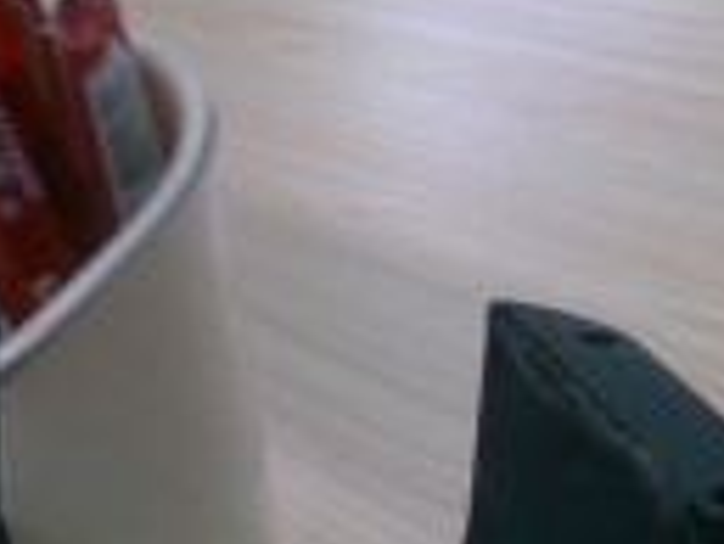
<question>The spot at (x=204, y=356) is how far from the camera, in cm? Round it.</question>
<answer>Somewhere near 19 centimetres.</answer>
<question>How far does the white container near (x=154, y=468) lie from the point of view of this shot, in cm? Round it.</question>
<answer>Somewhere near 18 centimetres.</answer>
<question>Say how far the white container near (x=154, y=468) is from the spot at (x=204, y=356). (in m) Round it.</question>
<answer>Estimated: 0.02 metres.</answer>
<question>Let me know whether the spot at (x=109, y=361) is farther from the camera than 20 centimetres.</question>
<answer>no</answer>
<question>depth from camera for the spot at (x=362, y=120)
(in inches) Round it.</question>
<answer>Roughly 16 inches from the viewpoint.</answer>
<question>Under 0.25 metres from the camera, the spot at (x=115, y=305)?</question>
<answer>yes</answer>
